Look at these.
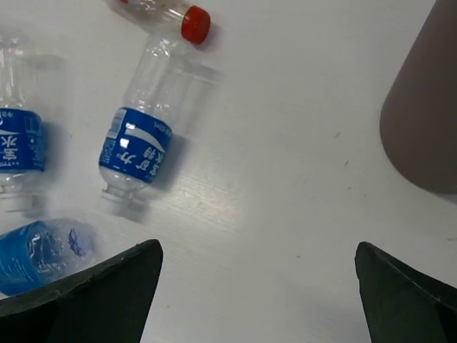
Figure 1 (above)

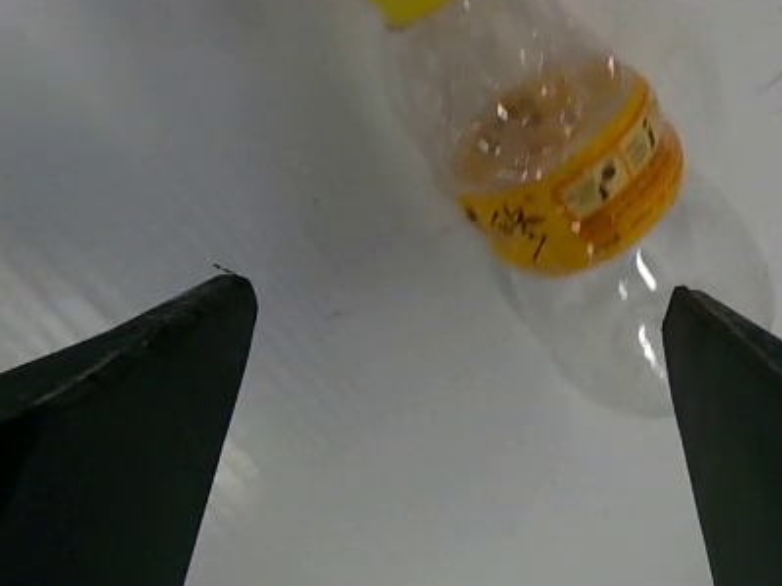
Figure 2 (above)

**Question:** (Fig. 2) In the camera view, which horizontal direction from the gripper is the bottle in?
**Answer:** right

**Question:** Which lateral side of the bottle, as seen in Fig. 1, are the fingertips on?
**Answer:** right

